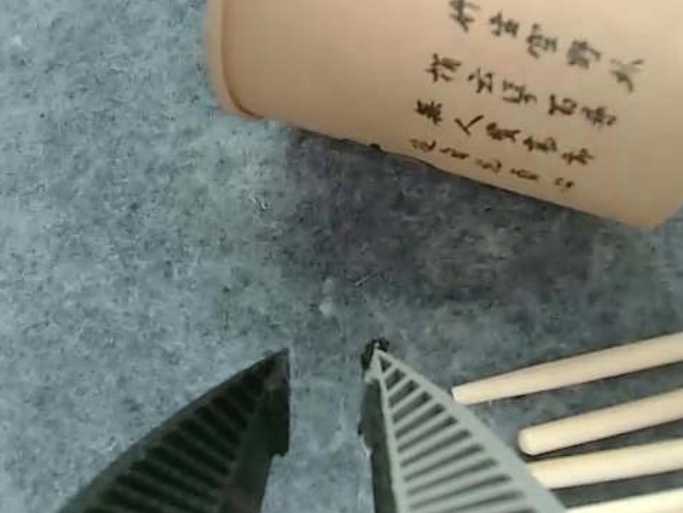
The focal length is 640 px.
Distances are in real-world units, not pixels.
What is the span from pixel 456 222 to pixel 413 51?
0.186 feet

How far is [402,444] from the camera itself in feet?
0.330

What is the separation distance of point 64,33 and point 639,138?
0.545 ft

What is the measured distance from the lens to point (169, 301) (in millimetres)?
169

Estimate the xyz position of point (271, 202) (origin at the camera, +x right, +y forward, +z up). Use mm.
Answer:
(-18, 167, 14)

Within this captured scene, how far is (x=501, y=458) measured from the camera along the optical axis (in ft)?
0.310

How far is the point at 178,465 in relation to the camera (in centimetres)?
9.8

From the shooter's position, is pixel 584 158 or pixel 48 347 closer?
pixel 584 158

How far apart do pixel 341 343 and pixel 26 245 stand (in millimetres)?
98

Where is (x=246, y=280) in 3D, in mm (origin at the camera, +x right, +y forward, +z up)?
(-25, 165, -6)

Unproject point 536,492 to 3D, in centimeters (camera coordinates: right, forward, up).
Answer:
(2.6, 8.7, -3.2)

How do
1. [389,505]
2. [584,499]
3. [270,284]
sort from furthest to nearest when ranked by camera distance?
[270,284] > [584,499] > [389,505]

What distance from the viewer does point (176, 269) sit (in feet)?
0.558

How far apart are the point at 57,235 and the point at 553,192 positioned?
134mm

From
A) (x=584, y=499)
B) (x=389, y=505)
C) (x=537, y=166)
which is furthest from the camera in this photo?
(x=584, y=499)

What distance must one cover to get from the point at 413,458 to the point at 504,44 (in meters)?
0.066

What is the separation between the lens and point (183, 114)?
0.179 metres

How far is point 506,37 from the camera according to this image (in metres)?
0.103

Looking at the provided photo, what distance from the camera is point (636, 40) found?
0.326ft

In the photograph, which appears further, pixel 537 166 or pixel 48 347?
pixel 48 347

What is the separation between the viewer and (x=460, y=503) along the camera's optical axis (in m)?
0.087

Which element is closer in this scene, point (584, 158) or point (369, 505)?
point (584, 158)

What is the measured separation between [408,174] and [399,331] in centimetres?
3.9
